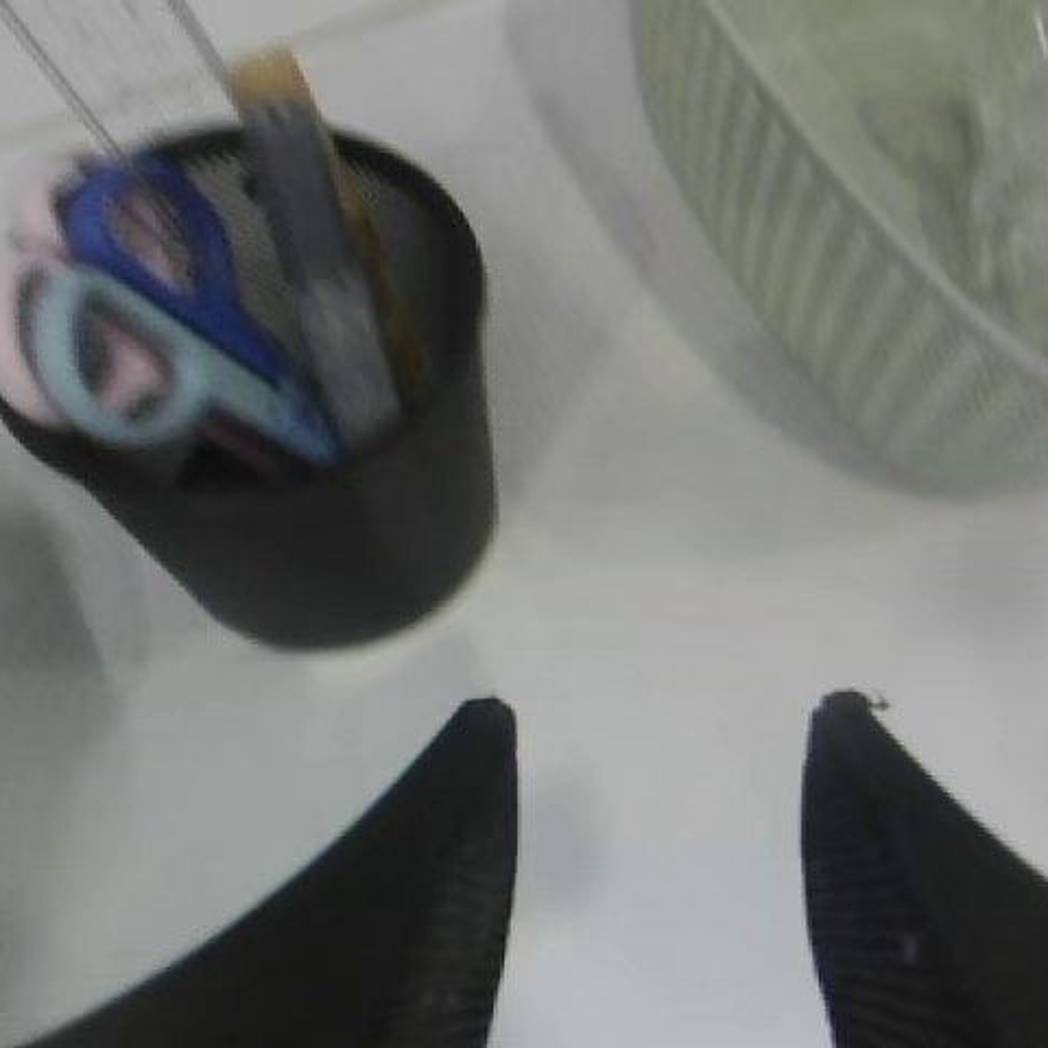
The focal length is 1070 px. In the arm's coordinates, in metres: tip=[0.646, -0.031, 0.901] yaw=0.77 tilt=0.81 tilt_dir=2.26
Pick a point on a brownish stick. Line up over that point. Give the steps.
Brownish stick: at (271, 84)
Where the gripper would land: (599, 884)
Offset right in the picture ≈ -0.063 m
Offset up in the picture ≈ 0.113 m
Picture right, in the arm's axes = (cos(yaw), sin(yaw)) = (cos(0.77), sin(0.77)) = (0.718, 0.696)
Picture up, in the arm's axes = (-sin(yaw), cos(yaw)) = (-0.696, 0.718)
Move = offset right × picture right + offset up × picture up = -0.063 × (0.718, 0.696) + 0.113 × (-0.696, 0.718) = (-0.124, 0.037) m
Goal = tip + move = (0.646, -0.031) + (-0.124, 0.037) = (0.522, 0.006) m
Length of the move = √((-0.124)² + 0.037²) = 0.129 m
Lined up to begin with (within 0.02 m)? 0.129 ≥ 0.02, so no
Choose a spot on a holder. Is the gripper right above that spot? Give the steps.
Holder: at (359, 546)
Where the gripper would land: (599, 884)
Offset right in the picture ≈ -0.049 m
Offset up in the picture ≈ 0.050 m
Picture right, in the arm's axes = (cos(yaw), sin(yaw)) = (cos(0.77), sin(0.77)) = (0.718, 0.696)
Picture up, in the arm's axes = (-sin(yaw), cos(yaw)) = (-0.696, 0.718)
Move = offset right × picture right + offset up × picture up = -0.049 × (0.718, 0.696) + 0.050 × (-0.696, 0.718) = (-0.070, 0.002) m
Goal = tip + move = (0.646, -0.031) + (-0.070, 0.002) = (0.576, -0.029) m
Length of the move = √((-0.070)² + 0.002²) = 0.070 m
Lined up (within 0.02 m)? 0.070 ≥ 0.02, so no
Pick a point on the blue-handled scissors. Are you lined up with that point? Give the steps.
Blue-handled scissors: at (151, 328)
Where the gripper would land: (599, 884)
Offset right in the picture ≈ -0.081 m
Offset up in the picture ≈ 0.076 m
Picture right, in the arm's axes = (cos(yaw), sin(yaw)) = (cos(0.77), sin(0.77)) = (0.718, 0.696)
Picture up, in the arm's axes = (-sin(yaw), cos(yaw)) = (-0.696, 0.718)
Move = offset right × picture right + offset up × picture up = -0.081 × (0.718, 0.696) + 0.076 × (-0.696, 0.718) = (-0.111, -0.002) m
Goal = tip + move = (0.646, -0.031) + (-0.111, -0.002) = (0.535, -0.033) m
Length of the move = √((-0.111)² + (-0.002)²) = 0.111 m
Lined up (within 0.02 m)? 0.111 ≥ 0.02, so no
